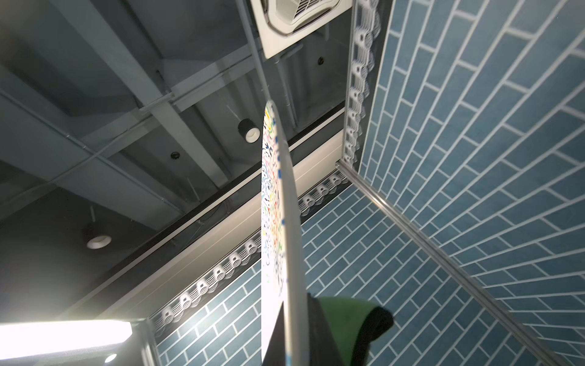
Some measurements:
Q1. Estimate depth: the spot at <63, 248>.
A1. 185.2 centimetres

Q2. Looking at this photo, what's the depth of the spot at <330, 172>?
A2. 93.2 centimetres

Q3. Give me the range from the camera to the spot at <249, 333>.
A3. 71.0 centimetres

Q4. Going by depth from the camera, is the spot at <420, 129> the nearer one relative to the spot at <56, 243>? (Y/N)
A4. Y

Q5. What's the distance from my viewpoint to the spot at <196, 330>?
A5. 74.4 centimetres

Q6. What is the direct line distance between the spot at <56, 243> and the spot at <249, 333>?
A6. 223.1 centimetres

